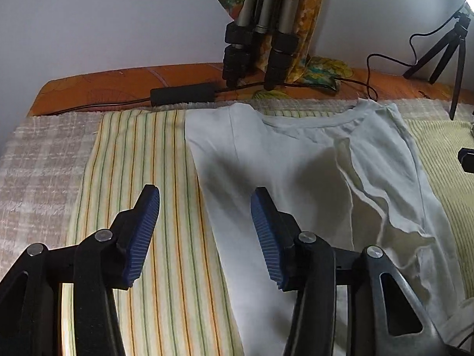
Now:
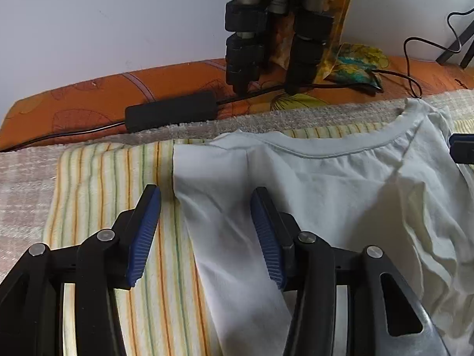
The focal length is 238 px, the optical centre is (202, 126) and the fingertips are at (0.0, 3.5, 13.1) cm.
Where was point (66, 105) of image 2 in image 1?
[98, 86]
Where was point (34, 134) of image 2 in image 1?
[71, 105]
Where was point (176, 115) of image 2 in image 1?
[186, 97]
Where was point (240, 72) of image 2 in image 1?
[233, 70]
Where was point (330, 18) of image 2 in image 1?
[296, 38]
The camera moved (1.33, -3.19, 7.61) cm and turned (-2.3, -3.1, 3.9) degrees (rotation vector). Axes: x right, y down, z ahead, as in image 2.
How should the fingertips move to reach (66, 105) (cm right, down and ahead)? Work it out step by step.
Match in image 1: (98, 86)
Lens distortion: too large to triangulate
Depth ~ 20.1 cm
Right of the camera ~ -13.1 cm
Down from the camera ~ -1.9 cm
Offset = (right, down, depth) - fingertips = (-13.1, -1.9, 20.1) - (0.0, 3.5, 13.1) = (-13.1, -5.4, 7.0) cm
Would closing now pinch that exact spot? no
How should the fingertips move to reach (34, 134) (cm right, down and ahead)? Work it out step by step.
Match in image 1: (71, 105)
Lens distortion: too large to triangulate
Depth ~ 17.8 cm
Right of the camera ~ -15.3 cm
Down from the camera ~ 0.8 cm
Offset = (right, down, depth) - fingertips = (-15.3, 0.8, 17.8) - (0.0, 3.5, 13.1) = (-15.3, -2.7, 4.7) cm
Would closing now pinch that exact spot? no
